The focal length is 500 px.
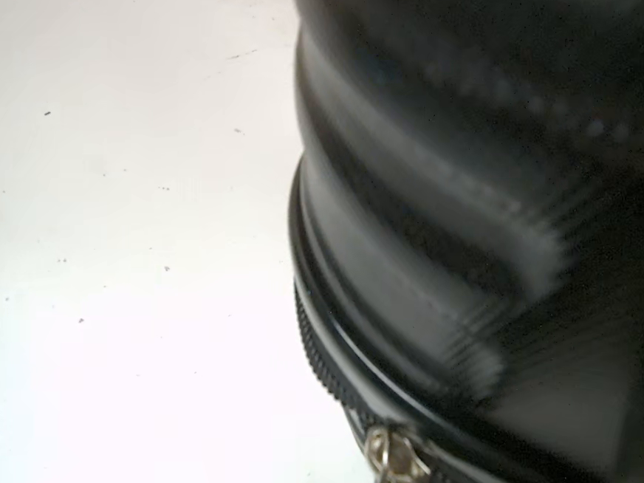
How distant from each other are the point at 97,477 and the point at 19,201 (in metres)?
0.166

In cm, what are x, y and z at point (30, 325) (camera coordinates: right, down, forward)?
(-13.8, 3.8, 24.2)

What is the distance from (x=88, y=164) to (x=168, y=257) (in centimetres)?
9.1

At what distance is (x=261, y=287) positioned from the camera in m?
0.245

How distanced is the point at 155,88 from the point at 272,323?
0.197 meters

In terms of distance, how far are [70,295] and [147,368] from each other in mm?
60

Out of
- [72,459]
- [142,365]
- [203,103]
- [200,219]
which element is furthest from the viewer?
[203,103]

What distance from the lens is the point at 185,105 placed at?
33.7 centimetres

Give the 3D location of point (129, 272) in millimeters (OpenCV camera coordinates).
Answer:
(-97, 16, 257)

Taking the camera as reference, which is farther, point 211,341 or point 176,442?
point 211,341

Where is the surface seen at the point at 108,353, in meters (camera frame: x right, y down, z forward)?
(-0.097, 0.048, 0.229)

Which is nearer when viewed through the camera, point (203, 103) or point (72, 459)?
point (72, 459)

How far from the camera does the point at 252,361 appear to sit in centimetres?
22.1

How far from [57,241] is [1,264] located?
0.029 metres

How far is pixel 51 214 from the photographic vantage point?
286 mm

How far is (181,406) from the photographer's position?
21.1 cm

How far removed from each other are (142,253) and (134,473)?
0.349ft

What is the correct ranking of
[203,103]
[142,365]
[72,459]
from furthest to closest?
1. [203,103]
2. [142,365]
3. [72,459]

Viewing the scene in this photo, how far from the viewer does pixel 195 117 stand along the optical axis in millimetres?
329

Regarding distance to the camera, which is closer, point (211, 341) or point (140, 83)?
point (211, 341)

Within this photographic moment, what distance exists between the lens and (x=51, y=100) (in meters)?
0.350

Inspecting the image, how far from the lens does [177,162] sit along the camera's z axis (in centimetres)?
30.4

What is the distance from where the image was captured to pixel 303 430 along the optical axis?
20.0 centimetres
